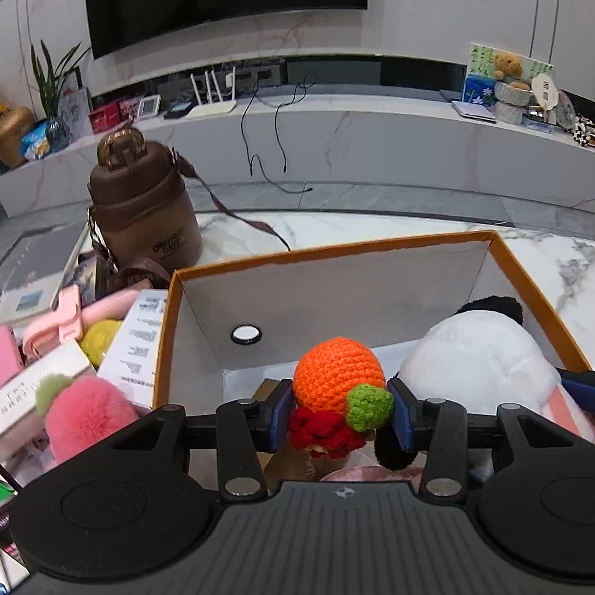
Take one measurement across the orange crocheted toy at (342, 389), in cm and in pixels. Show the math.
Physical span ≈ 5.1 cm
Endpoints: (337, 458), (347, 338)
Span in the image = √((347 − 337)² + (458 − 338)²) = 120 px
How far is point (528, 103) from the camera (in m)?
1.060
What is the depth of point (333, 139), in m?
1.146
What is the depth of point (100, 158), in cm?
24.9
